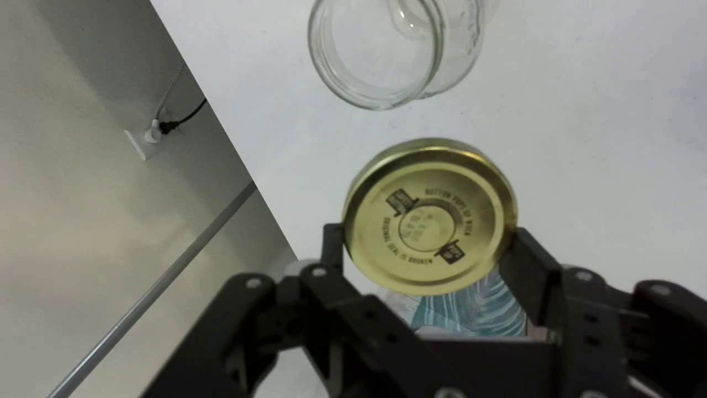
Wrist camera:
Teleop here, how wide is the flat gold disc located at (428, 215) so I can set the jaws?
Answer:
About 0.065 m across.
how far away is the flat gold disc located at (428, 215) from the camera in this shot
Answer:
Approximately 0.152 m.
